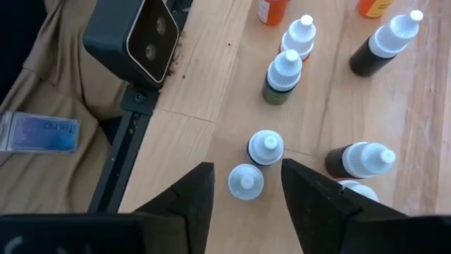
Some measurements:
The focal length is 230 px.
If this image were a map with north pointing down, which of the bottle at 384,45 or the white cap at 246,180 would lie further north?
(a) the white cap (b) the bottle
Answer:
(a) the white cap
Someone told to hand over the left one of the bottle at 384,45 and the white cap at 246,180, as seen in this photo, gives the bottle at 384,45. Was that wrong?
(a) no (b) yes
Answer:
(b) yes
